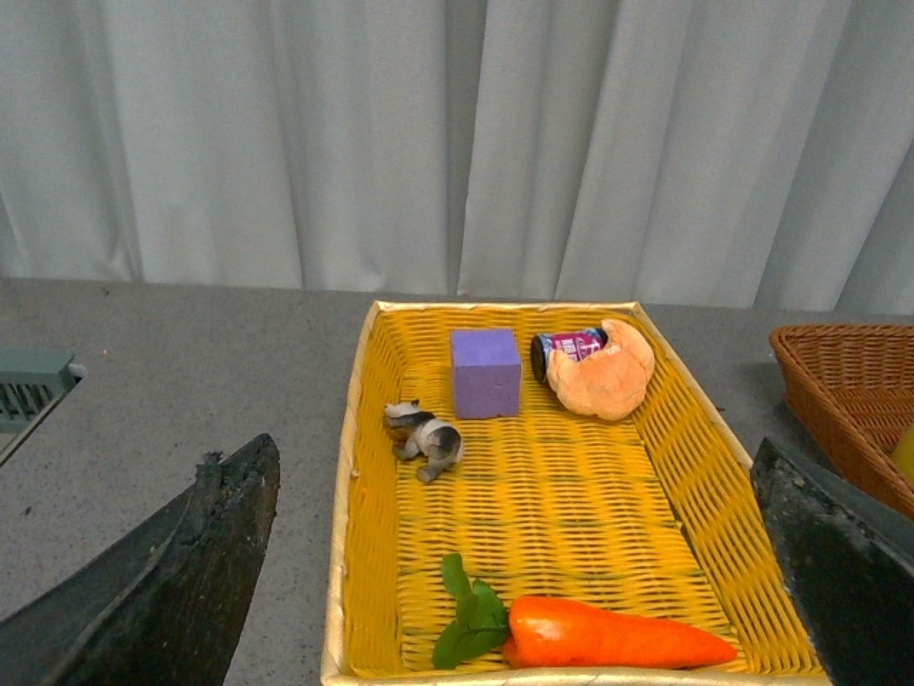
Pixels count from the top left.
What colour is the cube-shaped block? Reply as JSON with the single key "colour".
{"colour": "purple"}
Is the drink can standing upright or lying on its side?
Lying on its side
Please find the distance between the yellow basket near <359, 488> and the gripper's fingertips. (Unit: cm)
29.2
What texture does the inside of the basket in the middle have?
It has a woven, wicker-like texture.
